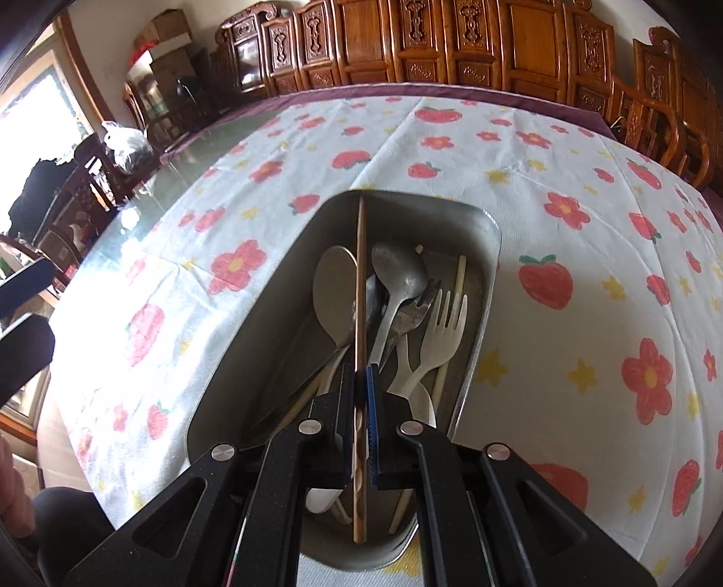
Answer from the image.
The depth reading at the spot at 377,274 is 0.171 m.
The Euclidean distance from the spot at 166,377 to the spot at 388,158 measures 0.339 m.
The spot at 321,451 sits 0.073 m from the camera.
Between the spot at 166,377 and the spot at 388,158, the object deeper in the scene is the spot at 388,158.
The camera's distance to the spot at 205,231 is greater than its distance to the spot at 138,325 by 0.058 m.
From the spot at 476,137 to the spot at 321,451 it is 0.403 m.
